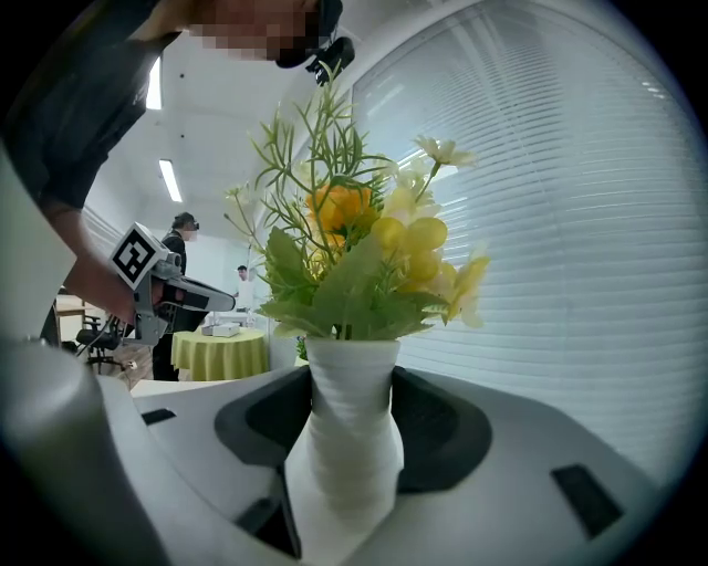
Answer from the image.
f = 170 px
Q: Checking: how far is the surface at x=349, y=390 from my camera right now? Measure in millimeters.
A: 84 millimeters
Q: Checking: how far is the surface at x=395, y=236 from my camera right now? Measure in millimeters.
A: 96 millimeters
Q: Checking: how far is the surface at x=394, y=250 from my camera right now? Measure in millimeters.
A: 96 millimeters
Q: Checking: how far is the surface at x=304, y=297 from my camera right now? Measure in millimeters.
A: 100 millimeters
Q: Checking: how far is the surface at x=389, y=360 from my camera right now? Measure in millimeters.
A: 90 millimeters
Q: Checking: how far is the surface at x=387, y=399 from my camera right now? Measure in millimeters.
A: 92 millimeters
